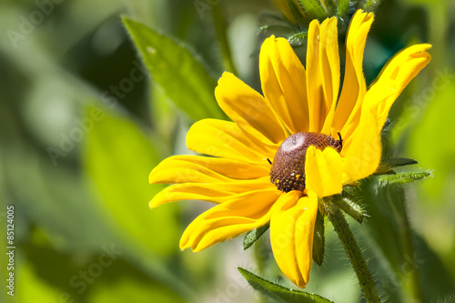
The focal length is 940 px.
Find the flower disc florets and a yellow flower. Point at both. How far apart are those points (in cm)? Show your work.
Flower disc florets: pixel (296, 159), depth ≈ 22.3 cm
Yellow flower: pixel (286, 142), depth ≈ 23.0 cm
Difference in the image plane ≈ 0.5 cm
Depth difference = 23.0 − 22.3 = 0.7 cm
Straight-line distance = √(difference in the image plane² + depth difference²) = √(0.5² + 0.7²) = 0.9 cm
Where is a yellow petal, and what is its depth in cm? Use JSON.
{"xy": [378, 112], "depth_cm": 20.4}
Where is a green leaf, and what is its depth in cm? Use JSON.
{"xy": [129, 182], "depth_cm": 34.0}
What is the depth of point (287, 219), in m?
0.20
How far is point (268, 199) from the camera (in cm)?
22.1
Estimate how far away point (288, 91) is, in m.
0.23
